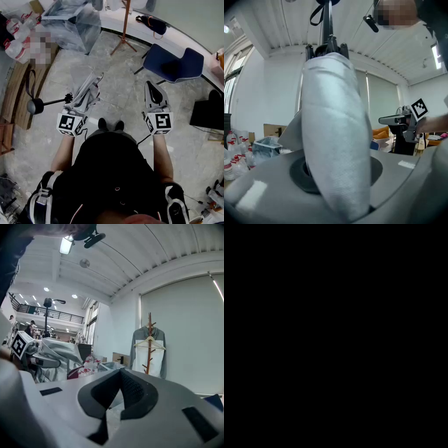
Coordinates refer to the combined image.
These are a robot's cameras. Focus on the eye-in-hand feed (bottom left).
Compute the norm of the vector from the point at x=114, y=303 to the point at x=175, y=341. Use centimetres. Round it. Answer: Approx. 211 centimetres
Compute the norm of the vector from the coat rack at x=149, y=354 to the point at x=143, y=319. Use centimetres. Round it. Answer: Approx. 91 centimetres
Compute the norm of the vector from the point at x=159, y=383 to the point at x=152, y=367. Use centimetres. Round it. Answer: Approx. 96 centimetres
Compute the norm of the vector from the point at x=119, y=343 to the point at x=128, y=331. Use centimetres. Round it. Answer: Approx. 42 centimetres
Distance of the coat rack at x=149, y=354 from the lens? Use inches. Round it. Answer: Approx. 31 inches
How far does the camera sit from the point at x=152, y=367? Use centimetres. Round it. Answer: Approx. 77 centimetres
